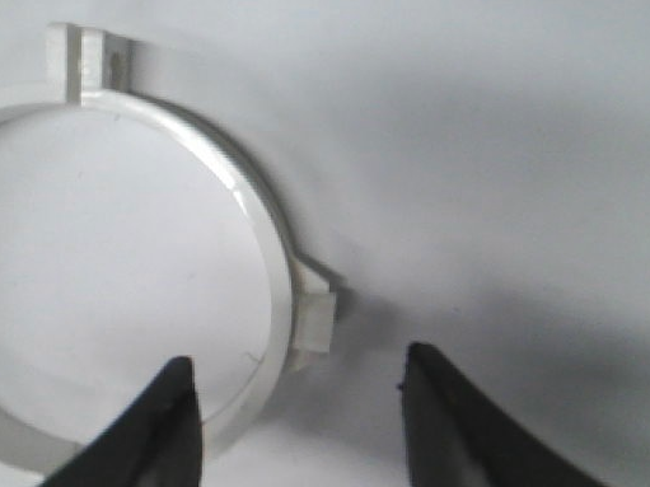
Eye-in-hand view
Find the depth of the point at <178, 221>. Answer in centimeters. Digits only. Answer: 18.7
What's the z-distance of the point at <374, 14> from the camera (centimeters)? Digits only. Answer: 17.5
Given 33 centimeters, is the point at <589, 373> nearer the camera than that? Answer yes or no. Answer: Yes
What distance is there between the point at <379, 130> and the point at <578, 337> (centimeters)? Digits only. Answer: 8.3
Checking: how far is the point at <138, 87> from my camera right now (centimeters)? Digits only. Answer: 17.9
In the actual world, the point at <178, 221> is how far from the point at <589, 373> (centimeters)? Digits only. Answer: 12.9
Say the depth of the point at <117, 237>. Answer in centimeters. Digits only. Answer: 18.8
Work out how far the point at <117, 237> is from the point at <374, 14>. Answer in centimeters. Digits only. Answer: 10.0
